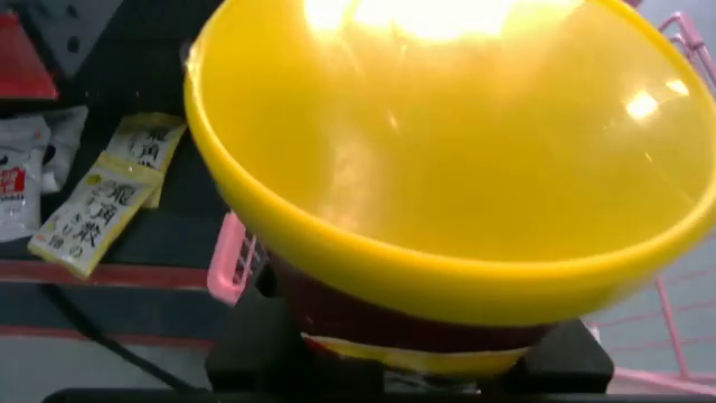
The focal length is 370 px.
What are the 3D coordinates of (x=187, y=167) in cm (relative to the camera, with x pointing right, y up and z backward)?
(-29.3, 6.3, -64.0)

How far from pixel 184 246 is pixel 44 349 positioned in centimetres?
77.0

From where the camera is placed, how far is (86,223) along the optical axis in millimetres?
569

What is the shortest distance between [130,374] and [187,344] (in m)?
0.210

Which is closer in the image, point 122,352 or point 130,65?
point 130,65

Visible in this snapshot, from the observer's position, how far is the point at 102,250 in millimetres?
544

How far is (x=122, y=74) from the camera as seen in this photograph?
59.3cm

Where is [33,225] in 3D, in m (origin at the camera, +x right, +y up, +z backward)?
(-0.510, -0.034, -0.583)

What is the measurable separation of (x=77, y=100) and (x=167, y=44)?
25.7 centimetres

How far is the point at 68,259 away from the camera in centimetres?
54.0

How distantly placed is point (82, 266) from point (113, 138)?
0.806ft

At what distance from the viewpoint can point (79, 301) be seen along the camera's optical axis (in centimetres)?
94.9

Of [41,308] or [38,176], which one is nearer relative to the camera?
[38,176]

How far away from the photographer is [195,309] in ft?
3.011

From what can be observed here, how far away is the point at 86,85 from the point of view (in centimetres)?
62.1

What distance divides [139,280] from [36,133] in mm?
328

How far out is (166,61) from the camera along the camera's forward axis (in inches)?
21.99

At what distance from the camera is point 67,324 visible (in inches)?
36.46

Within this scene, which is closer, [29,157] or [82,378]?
[29,157]

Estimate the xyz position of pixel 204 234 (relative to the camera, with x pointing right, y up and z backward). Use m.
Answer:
(-0.238, -0.048, -0.577)

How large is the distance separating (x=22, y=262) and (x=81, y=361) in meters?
0.563
